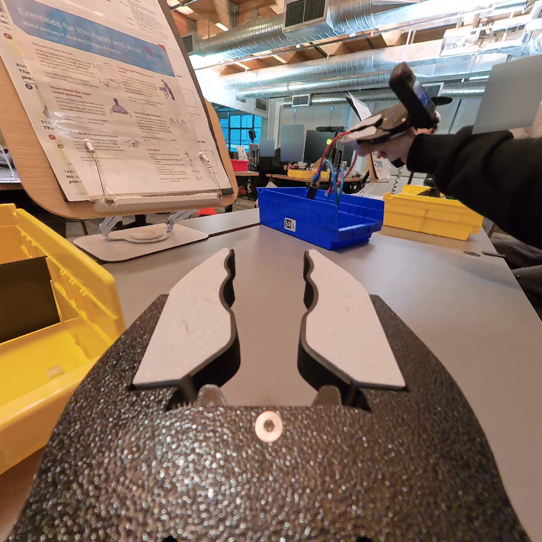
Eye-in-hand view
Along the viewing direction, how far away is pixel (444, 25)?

That's 155.2 inches.

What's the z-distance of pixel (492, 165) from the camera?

About 14.5 inches from the camera.

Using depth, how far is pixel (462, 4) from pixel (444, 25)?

roughly 83.1 inches

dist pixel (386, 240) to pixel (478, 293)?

It comes to 10.9 inches.

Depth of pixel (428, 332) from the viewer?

Maybe 10.9 inches.

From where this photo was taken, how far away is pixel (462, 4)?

I'd say 99.4 inches.

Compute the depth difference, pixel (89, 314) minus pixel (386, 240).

That's about -18.1 inches.

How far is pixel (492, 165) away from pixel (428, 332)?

My estimate is 12.3 inches.

